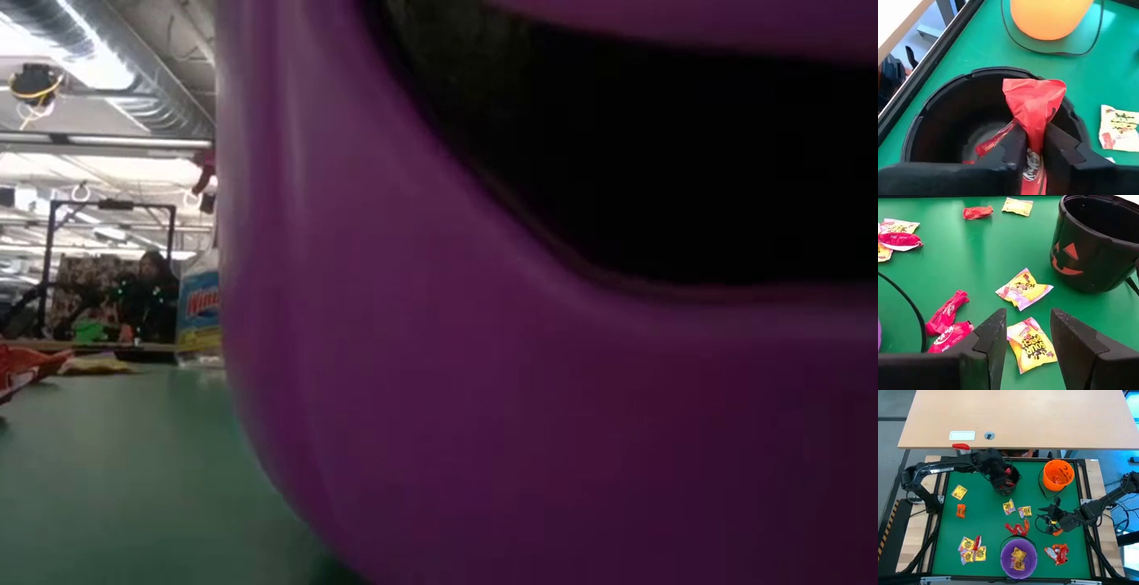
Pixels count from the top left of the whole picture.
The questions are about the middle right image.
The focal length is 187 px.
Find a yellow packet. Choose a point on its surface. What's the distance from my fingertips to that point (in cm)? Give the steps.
Where the fingertips would meet: at (1029, 318), depth: about 10.9 cm
Yellow packet: at (1028, 344), depth: about 25.6 cm
Forward = object depth - fingertip depth = 25.6 - 10.9 = 14.7 cm
Right of the fingertips: about 1.3 cm
Down from the fingertips: about 6.1 cm
Straight-line distance = sqrt(forward^2 + right^2 + down^2) = sqrt(14.7^2 + 1.3^2 + 6.1^2) = 16.0 cm
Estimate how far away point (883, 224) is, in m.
0.428
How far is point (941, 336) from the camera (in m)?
0.252
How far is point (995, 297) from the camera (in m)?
0.331
